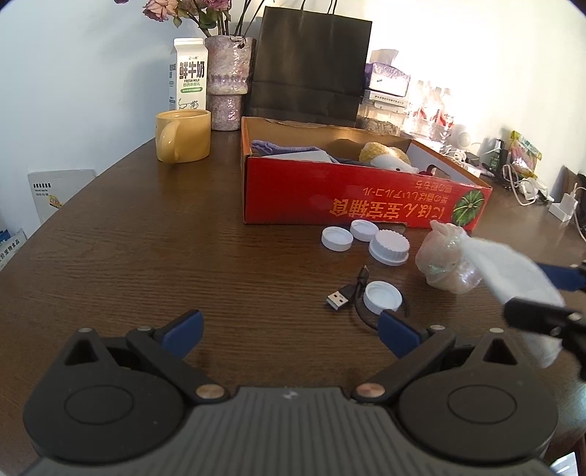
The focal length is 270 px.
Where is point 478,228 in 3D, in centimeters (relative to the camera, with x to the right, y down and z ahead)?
(29.4, -2.4, 35.4)

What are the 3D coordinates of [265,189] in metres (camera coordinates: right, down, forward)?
(-0.023, -0.051, 0.251)

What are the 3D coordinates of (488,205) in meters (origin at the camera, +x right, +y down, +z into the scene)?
(0.412, -0.080, 0.457)

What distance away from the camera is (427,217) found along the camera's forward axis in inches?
12.08

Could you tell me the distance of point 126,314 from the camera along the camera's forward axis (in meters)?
0.16

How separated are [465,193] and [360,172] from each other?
0.525 feet

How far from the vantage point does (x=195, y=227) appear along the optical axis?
10.34 inches

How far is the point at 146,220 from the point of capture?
26.2cm

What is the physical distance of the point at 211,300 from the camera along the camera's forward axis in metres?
0.19

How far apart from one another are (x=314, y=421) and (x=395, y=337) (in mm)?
79

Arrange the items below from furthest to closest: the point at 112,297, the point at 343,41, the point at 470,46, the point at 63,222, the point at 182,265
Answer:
1. the point at 470,46
2. the point at 343,41
3. the point at 63,222
4. the point at 182,265
5. the point at 112,297

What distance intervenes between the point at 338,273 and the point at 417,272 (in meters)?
0.08

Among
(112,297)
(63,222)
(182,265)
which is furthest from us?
(63,222)

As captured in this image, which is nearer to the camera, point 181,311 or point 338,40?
point 181,311

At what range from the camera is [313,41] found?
49.9 centimetres

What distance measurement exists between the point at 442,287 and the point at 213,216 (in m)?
0.24

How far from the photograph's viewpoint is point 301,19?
0.47m

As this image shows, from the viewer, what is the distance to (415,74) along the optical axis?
61.2 centimetres

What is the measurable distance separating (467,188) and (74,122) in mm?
1086

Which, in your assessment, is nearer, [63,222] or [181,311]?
[181,311]

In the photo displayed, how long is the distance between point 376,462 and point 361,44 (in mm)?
686

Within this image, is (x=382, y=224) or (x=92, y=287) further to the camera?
(x=382, y=224)

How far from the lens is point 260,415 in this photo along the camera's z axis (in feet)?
0.17
